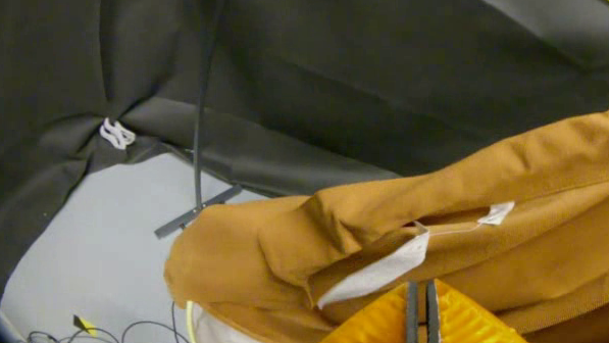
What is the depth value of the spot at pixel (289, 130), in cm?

around 85.1 centimeters

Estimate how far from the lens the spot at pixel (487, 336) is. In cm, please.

around 8.1 centimeters

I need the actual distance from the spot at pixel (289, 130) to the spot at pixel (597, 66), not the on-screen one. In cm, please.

around 75.7 centimeters

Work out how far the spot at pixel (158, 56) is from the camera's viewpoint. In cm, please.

around 77.1 centimeters

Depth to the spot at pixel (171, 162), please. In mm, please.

around 1057 millimeters

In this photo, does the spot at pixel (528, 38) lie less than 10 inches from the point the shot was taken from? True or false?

false

